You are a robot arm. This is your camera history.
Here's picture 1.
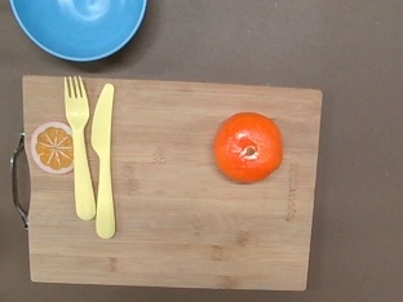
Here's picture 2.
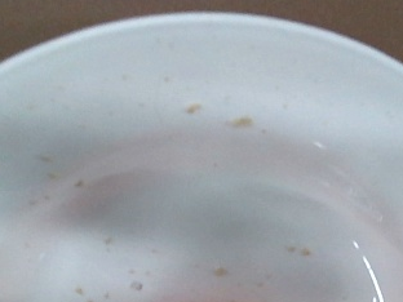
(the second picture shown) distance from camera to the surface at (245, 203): 6 inches
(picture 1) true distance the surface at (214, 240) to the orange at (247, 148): 5 inches
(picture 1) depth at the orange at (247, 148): 20 inches
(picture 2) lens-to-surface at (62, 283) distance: 6 inches
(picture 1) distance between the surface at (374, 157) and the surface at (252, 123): 7 inches
